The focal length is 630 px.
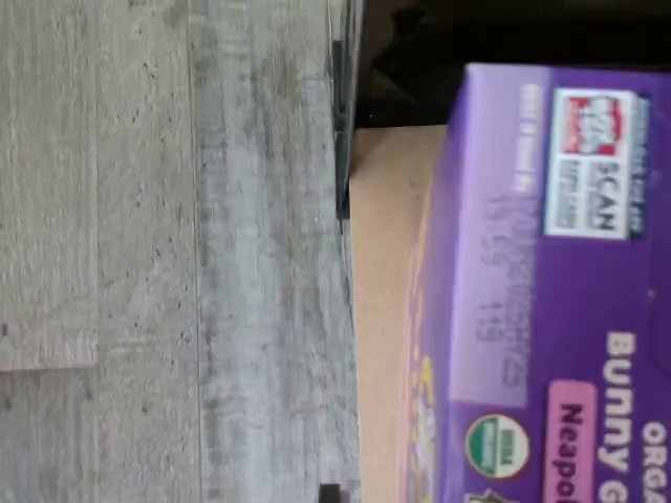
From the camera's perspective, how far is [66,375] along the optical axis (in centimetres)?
36.5

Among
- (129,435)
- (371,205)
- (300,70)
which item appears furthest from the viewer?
(300,70)

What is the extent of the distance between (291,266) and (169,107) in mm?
122

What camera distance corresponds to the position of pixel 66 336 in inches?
14.46

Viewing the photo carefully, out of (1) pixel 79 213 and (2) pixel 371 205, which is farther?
(1) pixel 79 213

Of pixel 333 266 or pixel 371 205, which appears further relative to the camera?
pixel 333 266

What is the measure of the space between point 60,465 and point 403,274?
22.5 cm

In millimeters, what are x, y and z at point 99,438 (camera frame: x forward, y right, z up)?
(362, -140, -100)

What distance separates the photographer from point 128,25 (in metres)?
0.39

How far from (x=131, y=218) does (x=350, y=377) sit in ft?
0.53

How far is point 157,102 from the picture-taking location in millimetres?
385

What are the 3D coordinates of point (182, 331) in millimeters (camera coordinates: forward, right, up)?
(370, -95, -40)

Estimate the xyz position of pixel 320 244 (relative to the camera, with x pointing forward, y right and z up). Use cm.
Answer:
(38.0, -1.5, 1.1)

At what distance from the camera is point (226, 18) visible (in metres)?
0.39

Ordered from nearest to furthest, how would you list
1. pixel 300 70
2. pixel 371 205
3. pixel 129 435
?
pixel 371 205 < pixel 129 435 < pixel 300 70

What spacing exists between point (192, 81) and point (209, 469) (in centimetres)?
23.1

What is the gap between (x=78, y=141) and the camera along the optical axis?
1.247ft

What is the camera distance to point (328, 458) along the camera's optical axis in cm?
36.6

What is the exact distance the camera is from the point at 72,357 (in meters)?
0.37

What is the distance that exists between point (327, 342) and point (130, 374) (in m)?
0.12

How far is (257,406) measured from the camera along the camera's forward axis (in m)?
0.37

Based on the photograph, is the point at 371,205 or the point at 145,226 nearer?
the point at 371,205

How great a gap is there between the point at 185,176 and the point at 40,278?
10.2 centimetres
